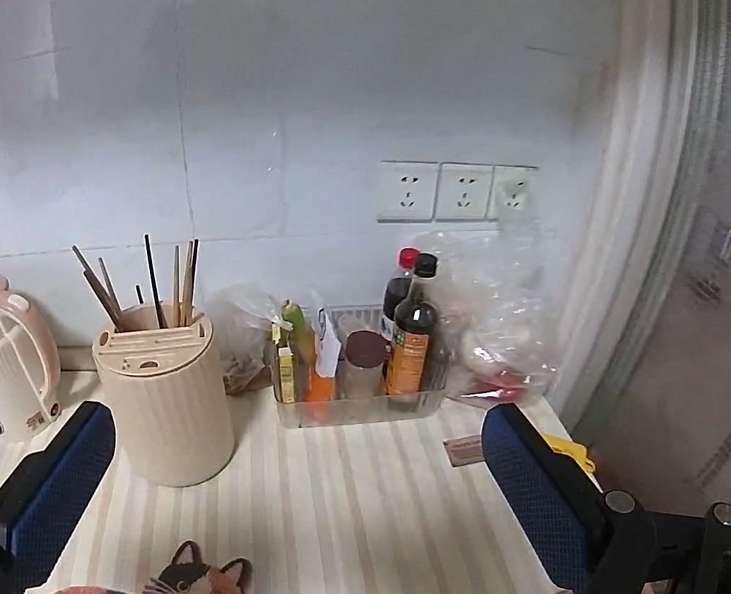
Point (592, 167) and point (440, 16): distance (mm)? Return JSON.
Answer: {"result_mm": 378}
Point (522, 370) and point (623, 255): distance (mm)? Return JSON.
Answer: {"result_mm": 241}
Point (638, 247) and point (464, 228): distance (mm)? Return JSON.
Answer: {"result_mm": 290}
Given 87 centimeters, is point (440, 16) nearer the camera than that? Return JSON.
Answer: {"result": true}
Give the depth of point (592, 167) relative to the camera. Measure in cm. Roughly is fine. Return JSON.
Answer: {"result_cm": 69}
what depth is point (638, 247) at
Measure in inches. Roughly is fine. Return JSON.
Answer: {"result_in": 24}
